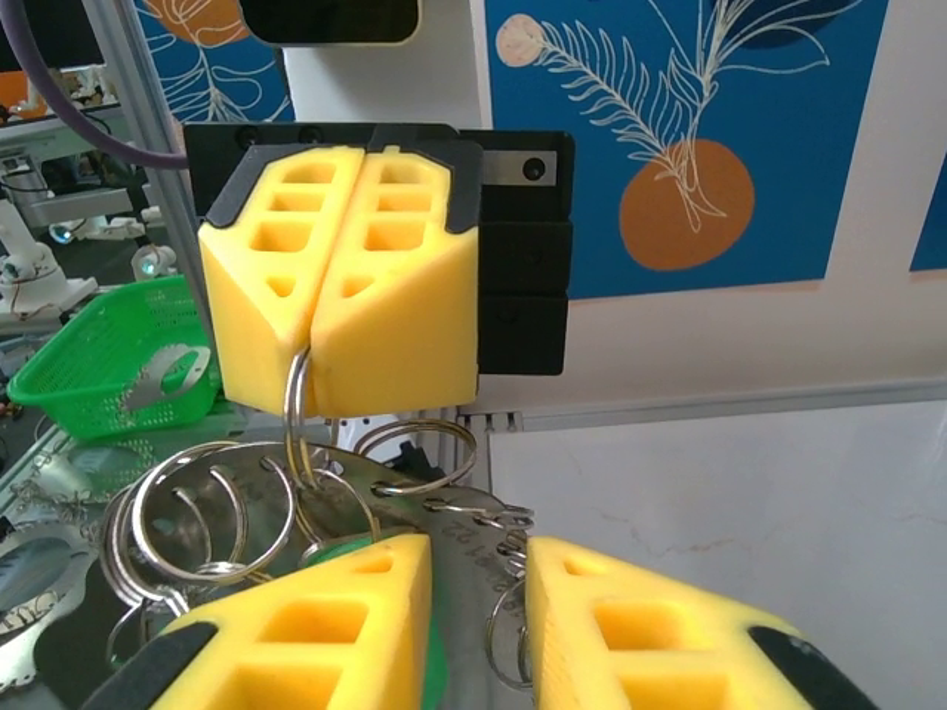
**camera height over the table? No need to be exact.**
465 millimeters

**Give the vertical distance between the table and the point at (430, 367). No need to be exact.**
413 millimeters

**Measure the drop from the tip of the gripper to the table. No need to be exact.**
388 millimeters

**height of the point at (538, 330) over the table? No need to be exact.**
387 millimeters

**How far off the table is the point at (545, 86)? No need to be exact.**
384 millimeters

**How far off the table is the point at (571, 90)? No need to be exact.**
378 millimeters

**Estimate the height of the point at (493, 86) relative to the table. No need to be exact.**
388 millimeters

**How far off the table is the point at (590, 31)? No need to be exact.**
433 millimeters

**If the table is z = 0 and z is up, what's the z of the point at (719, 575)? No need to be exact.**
0 millimeters

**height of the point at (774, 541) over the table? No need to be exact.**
0 millimeters

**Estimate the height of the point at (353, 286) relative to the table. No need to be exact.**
428 millimeters

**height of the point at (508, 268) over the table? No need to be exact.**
403 millimeters

